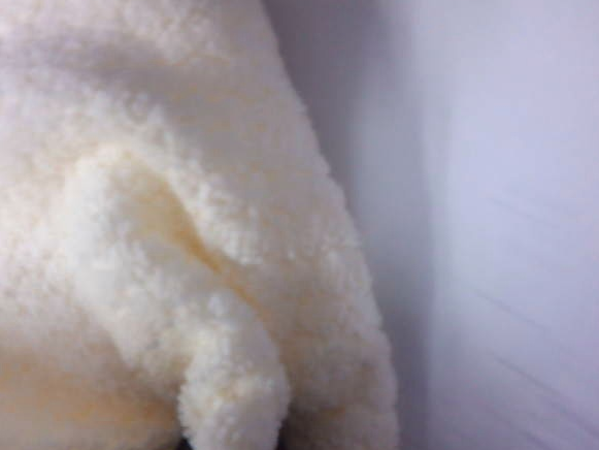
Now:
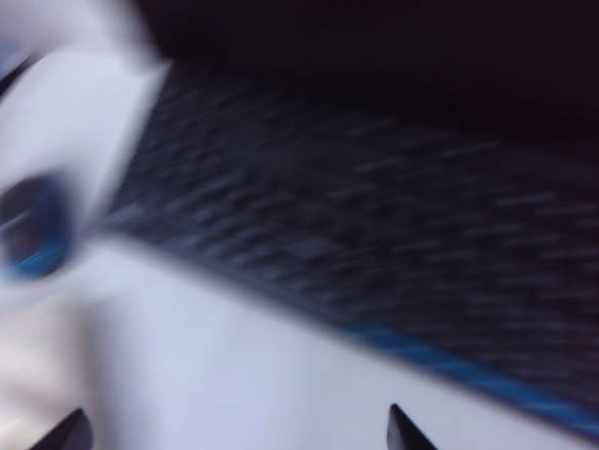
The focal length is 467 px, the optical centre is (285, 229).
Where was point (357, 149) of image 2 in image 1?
out of view
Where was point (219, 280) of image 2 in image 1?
out of view
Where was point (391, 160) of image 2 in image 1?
out of view
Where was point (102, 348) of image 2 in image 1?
out of view
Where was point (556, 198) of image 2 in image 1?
out of view
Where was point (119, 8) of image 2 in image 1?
out of view
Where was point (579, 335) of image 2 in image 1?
out of view
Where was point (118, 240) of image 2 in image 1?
out of view
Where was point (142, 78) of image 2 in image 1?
out of view
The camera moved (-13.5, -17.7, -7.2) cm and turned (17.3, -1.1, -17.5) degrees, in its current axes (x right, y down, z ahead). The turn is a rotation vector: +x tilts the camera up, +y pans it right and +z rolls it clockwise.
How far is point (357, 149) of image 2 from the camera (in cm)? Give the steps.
Same point in image 1: out of view, so can't triangulate
Depth by eye ≈ 28.8 cm
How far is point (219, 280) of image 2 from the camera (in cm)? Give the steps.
Same point in image 1: out of view, so can't triangulate
Depth by eye ≈ 30.8 cm
